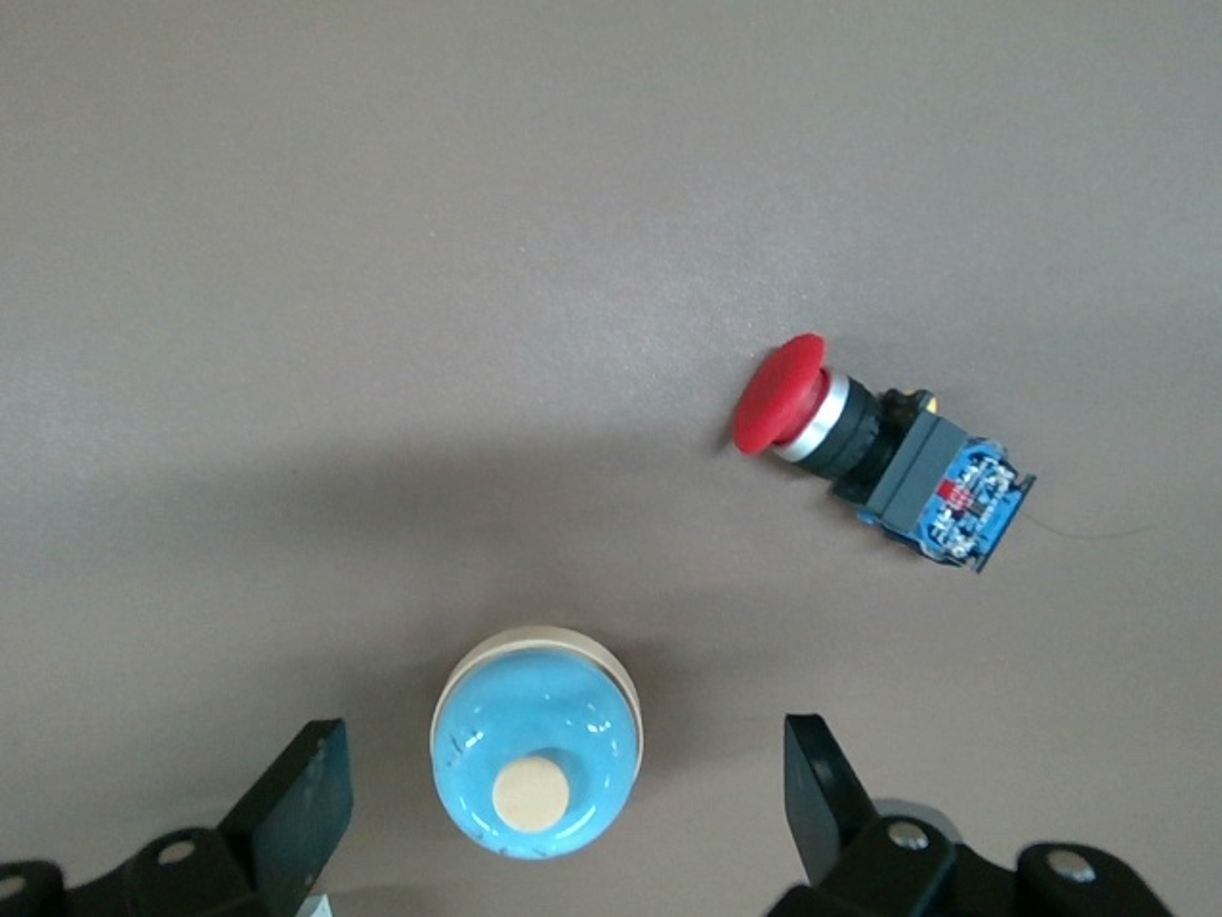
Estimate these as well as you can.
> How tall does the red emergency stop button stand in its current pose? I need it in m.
0.034 m
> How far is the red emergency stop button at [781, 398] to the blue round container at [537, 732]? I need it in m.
0.109 m
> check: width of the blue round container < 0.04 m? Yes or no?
no
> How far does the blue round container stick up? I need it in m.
0.041 m
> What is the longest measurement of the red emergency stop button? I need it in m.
0.034 m
